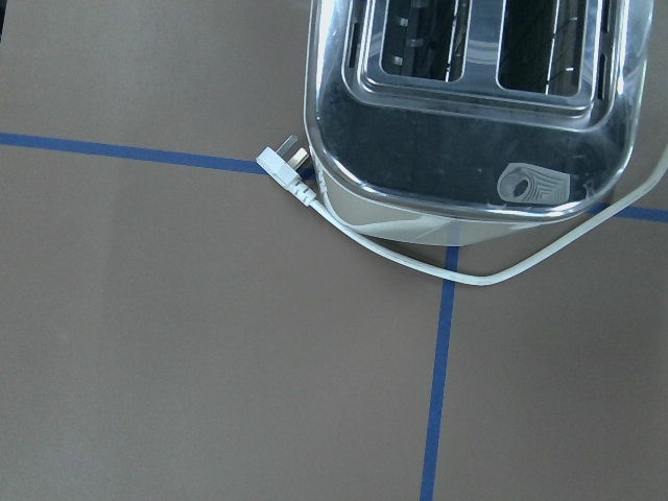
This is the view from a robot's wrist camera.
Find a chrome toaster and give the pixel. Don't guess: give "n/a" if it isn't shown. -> 470,94
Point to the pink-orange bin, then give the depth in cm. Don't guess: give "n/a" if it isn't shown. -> n/a
